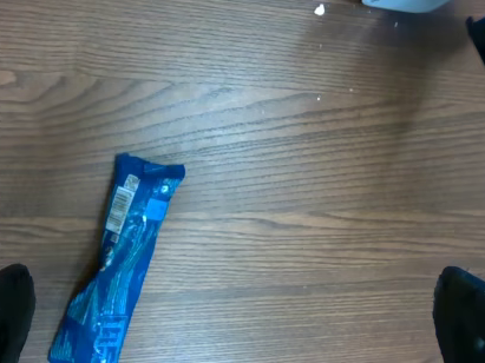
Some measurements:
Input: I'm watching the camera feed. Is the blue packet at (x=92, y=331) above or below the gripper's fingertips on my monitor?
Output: In the 2D image, the blue packet at (x=92, y=331) is below the gripper's fingertips.
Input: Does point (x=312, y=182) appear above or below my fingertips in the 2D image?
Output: Point (x=312, y=182) appears above the fingertips in the 2D image.
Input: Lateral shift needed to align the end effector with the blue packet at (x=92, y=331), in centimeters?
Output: Estimate: 11.1 cm to the left.
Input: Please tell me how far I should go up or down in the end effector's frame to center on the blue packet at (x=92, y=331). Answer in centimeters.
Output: The gripper should go 19.5 cm down.
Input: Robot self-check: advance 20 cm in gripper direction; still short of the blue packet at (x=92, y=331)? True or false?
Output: false
